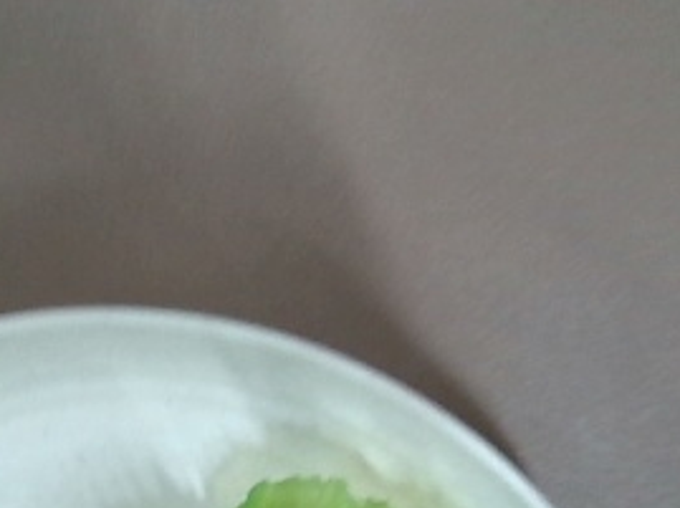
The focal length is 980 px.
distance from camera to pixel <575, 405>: 0.219m.
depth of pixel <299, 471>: 0.210m.
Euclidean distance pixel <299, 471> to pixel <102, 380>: 0.047m.
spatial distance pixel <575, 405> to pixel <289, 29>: 0.102m.
